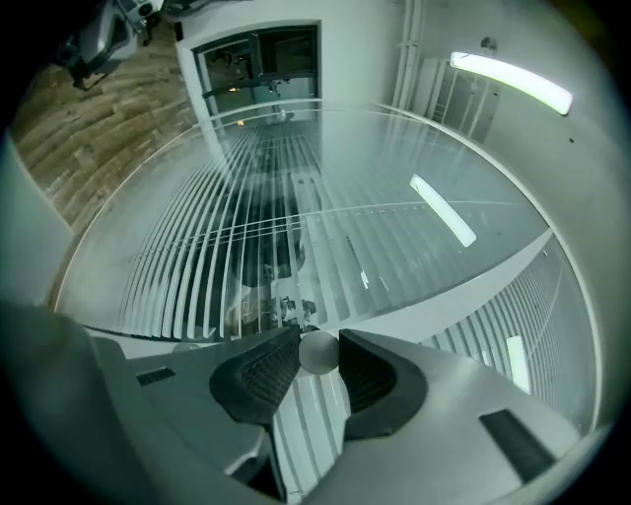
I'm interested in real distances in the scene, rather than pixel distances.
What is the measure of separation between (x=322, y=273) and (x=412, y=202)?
216mm

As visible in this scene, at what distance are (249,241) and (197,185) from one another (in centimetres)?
27.2

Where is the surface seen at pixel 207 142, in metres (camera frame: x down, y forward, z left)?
(-0.518, 0.512, 0.518)

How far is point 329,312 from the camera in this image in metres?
0.15

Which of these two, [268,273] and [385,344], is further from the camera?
[268,273]

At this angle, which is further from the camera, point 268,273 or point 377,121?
point 377,121

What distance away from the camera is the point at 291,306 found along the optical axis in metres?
0.15

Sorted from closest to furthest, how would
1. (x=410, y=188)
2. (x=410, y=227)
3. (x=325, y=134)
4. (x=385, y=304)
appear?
(x=385, y=304) < (x=410, y=227) < (x=410, y=188) < (x=325, y=134)

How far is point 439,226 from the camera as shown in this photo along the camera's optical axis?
0.683ft

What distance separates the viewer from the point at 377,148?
0.38m

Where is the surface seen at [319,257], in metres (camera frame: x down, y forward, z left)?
(0.007, 0.181, -0.003)

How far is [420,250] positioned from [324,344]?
0.582ft

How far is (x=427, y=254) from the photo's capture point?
0.18m

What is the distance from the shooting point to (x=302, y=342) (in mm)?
98

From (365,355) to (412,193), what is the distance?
0.982 feet

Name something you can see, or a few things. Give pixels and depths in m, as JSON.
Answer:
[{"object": "round knob", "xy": [318, 352], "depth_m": 0.096}]

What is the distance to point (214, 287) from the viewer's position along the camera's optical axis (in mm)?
161

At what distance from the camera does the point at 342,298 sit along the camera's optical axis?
15.3 centimetres
